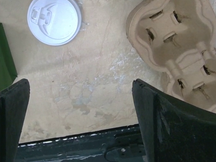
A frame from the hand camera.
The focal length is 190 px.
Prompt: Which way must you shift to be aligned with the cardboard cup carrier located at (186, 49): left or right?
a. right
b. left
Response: a. right

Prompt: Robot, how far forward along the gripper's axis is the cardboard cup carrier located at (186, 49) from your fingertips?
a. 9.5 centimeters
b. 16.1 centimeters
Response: a. 9.5 centimeters

